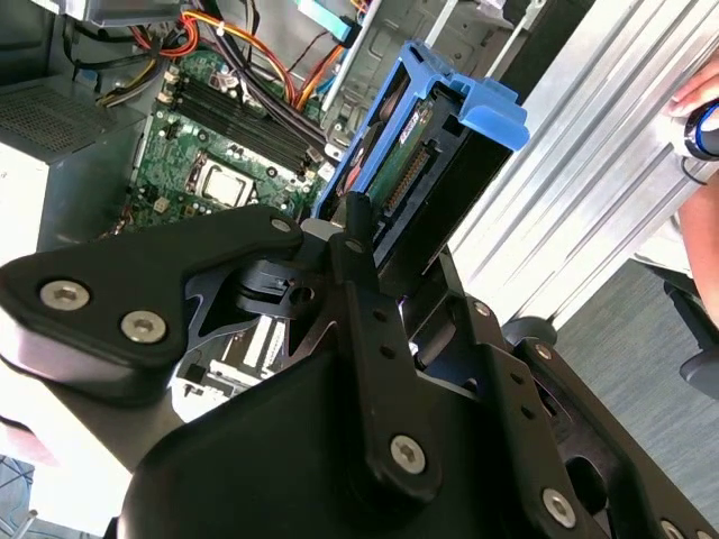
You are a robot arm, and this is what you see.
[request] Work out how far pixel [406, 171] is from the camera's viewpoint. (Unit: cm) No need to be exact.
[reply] 13 cm
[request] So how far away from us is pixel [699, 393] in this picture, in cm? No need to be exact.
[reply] 170 cm
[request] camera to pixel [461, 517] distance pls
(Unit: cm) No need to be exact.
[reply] 7 cm
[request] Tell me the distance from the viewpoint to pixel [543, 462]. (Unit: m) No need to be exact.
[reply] 0.07 m
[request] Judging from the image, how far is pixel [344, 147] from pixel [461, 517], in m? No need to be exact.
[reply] 0.26 m
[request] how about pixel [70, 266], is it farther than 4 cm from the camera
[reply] yes
